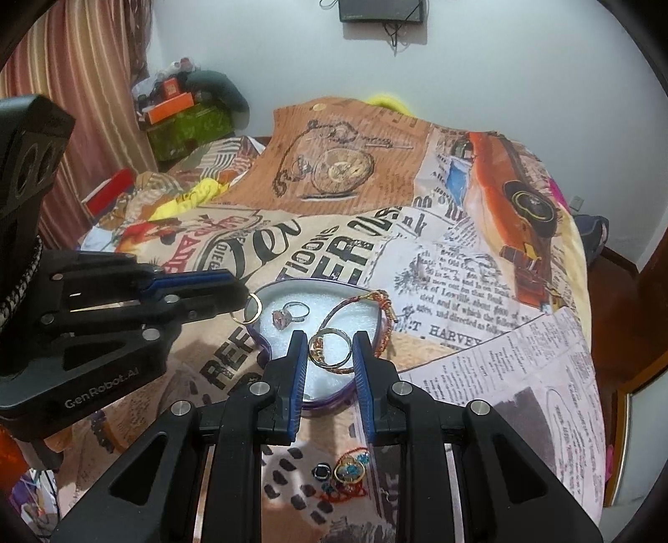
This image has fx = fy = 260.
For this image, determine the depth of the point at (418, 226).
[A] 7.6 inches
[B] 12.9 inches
B

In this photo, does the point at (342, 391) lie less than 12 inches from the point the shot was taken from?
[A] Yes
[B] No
A

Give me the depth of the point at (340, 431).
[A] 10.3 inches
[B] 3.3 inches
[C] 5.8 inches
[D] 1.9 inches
C

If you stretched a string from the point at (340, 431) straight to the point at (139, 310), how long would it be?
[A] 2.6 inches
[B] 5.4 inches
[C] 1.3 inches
B

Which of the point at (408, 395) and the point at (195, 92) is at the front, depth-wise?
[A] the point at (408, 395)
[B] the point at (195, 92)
A

